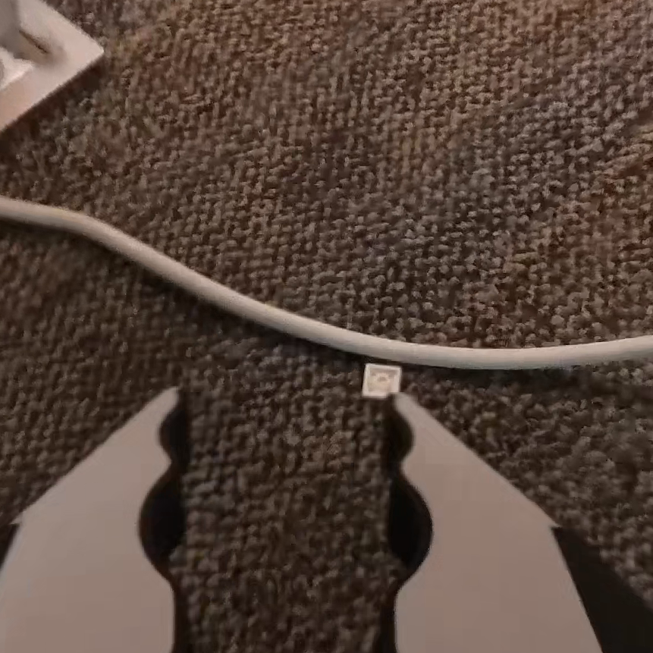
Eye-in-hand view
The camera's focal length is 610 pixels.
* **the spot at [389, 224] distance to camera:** 33.2 centimetres
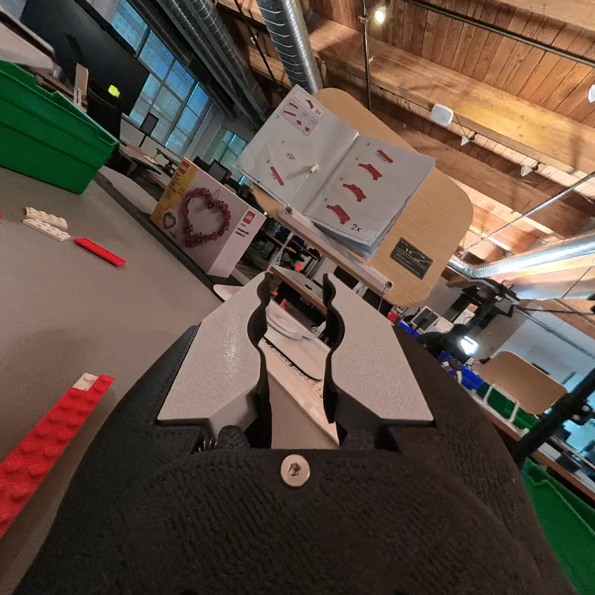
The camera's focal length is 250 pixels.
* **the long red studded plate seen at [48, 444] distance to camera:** 11.2 centimetres
